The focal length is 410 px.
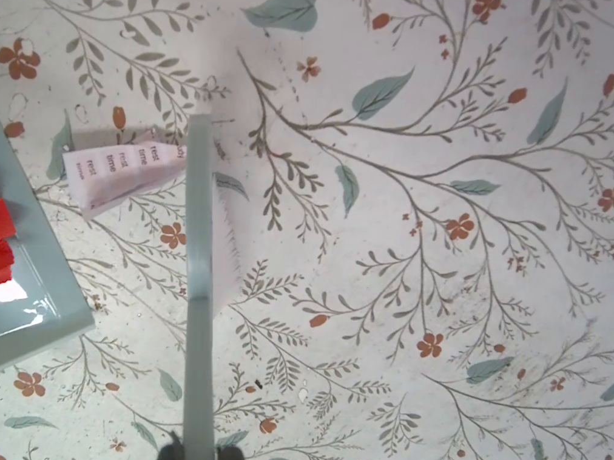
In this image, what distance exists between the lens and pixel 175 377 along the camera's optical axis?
0.238m

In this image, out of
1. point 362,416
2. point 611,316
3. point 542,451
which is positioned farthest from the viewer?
point 542,451

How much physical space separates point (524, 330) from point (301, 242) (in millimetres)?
168

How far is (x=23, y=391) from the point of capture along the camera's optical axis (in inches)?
8.18

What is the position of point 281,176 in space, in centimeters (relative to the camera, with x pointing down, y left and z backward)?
(-2.6, 1.5, -21.7)

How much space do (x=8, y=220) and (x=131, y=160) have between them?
6.5 cm

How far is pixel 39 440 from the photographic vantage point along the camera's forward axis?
0.728 ft

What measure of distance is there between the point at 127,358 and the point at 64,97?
0.463 ft

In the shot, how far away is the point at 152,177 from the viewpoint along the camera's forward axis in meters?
0.194

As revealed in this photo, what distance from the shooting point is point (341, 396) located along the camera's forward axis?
283 mm

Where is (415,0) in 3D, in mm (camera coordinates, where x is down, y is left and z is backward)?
(-99, -47, -211)

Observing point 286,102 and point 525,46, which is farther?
point 525,46

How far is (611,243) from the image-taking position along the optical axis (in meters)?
0.303

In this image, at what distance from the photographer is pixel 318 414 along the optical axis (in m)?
0.283

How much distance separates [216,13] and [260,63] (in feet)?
0.094

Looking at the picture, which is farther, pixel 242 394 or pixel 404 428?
pixel 404 428

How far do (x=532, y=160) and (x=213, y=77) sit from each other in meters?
0.180

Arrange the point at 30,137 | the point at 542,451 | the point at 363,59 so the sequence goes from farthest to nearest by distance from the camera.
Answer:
the point at 542,451 > the point at 363,59 > the point at 30,137

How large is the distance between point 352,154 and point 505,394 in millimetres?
208

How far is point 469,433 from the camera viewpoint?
331 millimetres

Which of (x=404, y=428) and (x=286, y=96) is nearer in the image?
(x=286, y=96)

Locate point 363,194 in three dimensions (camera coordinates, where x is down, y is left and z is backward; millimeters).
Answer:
(-18, -27, -236)

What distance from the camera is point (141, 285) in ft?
0.693
